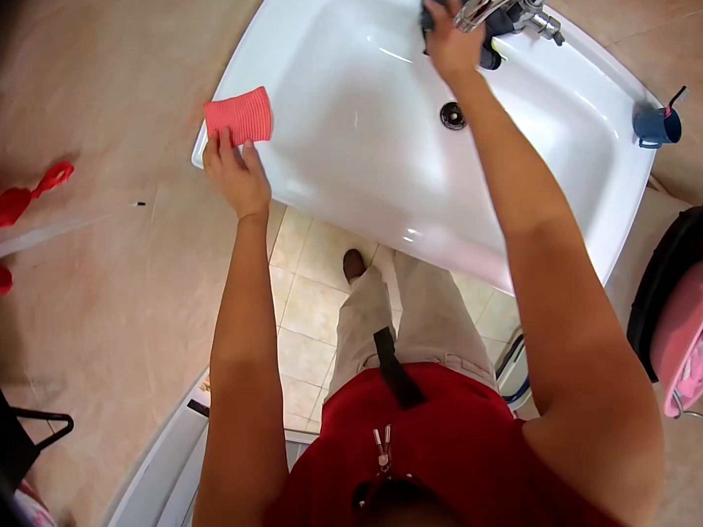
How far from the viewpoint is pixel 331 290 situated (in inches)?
54.45

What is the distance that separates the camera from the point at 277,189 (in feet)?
1.502

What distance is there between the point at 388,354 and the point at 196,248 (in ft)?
1.526

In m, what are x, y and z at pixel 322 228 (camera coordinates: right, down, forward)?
(-0.124, -0.147, 1.289)

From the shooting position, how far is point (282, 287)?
1336 mm

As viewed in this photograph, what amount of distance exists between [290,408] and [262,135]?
1648 mm

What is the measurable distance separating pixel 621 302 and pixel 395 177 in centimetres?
59.0

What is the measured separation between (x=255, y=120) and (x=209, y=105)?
3.77 inches

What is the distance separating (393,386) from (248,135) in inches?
16.92

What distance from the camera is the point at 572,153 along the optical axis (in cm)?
43.1

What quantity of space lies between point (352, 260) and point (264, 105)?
0.895 meters

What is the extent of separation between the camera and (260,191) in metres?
0.433

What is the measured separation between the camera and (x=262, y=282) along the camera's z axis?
0.399 metres

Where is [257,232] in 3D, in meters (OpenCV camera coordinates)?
(-0.139, -0.044, 0.427)

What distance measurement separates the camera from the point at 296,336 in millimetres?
1442

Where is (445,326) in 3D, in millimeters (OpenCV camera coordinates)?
(192, 135, 597)

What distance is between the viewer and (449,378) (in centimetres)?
41.2

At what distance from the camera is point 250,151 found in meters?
0.432
